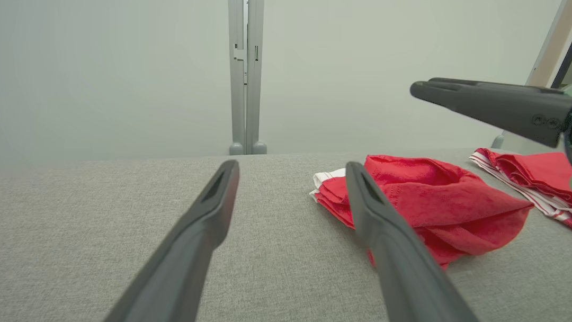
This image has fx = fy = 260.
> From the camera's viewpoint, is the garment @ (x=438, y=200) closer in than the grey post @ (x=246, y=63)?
Yep.
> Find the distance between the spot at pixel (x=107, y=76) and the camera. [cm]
Roughly 58.7 cm.
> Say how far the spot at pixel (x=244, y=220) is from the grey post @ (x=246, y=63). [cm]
Roughly 48.4 cm.
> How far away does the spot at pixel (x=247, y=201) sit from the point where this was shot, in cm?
Roughly 31.1 cm.
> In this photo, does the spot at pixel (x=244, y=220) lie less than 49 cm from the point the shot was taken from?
Yep.
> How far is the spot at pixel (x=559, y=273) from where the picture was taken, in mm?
Roughly 252 mm.
